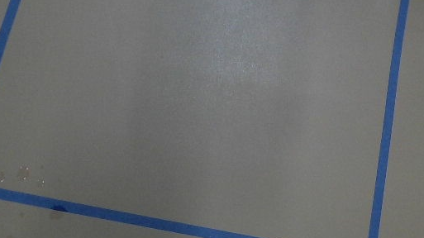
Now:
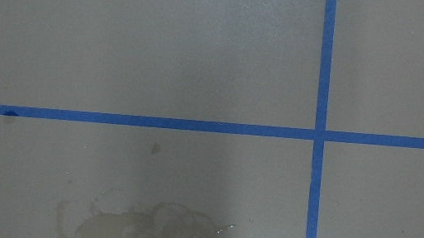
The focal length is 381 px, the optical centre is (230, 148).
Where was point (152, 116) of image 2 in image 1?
[209, 227]
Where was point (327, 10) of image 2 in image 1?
[382, 146]
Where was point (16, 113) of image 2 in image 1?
[65, 209]
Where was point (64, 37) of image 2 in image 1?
[128, 137]
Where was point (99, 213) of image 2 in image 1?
out of view
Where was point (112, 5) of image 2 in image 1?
[182, 113]
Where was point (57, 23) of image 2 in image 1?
[123, 122]
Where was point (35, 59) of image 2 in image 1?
[94, 155]
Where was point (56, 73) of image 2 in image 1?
[115, 172]
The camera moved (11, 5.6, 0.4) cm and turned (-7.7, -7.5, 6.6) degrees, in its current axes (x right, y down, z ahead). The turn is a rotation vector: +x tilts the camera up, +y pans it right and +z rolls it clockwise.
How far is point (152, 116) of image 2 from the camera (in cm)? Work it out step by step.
In image 1: (209, 227)
Lens distortion: small
Corrected for the turn = (209, 227) rotated by (7.7, 7.5, -6.6) degrees = (265, 174)
Disparity in x = 265 - 152 = 113 px
Pixels from centre = 265 - 230 = 35 px
Depth = (focal length * move right - pixels from centre * move ahead) / disparity = (381 * 11 - 35 * 0.4) / 113 = (4191 - 14) / 113 = 4177 / 113 = 37.0 cm
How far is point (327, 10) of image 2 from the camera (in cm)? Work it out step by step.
In image 1: (382, 146)
Lens distortion: small
Corrected for the turn = (382, 146) rotated by (7.7, 7.5, -6.6) degrees = (441, 71)
Disparity in x = 441 - 327 = 114 px
Pixels from centre = 441 - 230 = 211 px
Depth = (focal length * move right - pixels from centre * move ahead) / disparity = (381 * 11 - 211 * 0.4) / 114 = (4191 - 84.4) / 114 = 4106.6 / 114 = 36.0 cm
